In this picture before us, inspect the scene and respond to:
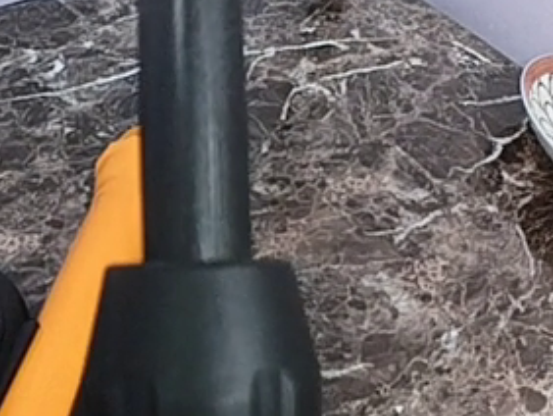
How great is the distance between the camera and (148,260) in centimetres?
6.3

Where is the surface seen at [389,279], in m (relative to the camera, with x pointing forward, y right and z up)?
(0.367, 0.062, -0.039)

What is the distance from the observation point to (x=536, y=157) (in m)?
0.48

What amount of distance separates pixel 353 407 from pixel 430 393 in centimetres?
4.2

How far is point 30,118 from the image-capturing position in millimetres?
404

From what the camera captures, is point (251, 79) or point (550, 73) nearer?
point (251, 79)

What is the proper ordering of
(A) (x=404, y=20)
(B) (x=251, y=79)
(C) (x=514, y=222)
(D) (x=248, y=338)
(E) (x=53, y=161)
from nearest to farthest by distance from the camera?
(D) (x=248, y=338) < (E) (x=53, y=161) < (C) (x=514, y=222) < (B) (x=251, y=79) < (A) (x=404, y=20)

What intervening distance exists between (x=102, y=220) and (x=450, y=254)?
205 mm

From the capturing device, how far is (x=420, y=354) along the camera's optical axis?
1.096ft

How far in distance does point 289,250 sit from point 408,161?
0.12 meters

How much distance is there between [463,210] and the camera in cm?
42.1

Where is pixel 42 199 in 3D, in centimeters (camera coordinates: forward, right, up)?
(35.7, -12.9, 0.6)

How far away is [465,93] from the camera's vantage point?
52.6 cm

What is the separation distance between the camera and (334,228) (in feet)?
1.27

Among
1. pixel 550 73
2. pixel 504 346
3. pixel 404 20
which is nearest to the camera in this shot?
pixel 504 346

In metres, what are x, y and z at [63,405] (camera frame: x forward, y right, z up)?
(0.216, -0.072, -0.067)

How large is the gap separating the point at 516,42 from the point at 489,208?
0.31 m

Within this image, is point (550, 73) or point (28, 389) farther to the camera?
point (550, 73)

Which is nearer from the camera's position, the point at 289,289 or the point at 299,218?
the point at 289,289

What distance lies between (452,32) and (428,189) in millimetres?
238

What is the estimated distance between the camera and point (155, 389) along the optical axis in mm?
56

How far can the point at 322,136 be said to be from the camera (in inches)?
17.51

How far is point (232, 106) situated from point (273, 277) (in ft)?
0.06
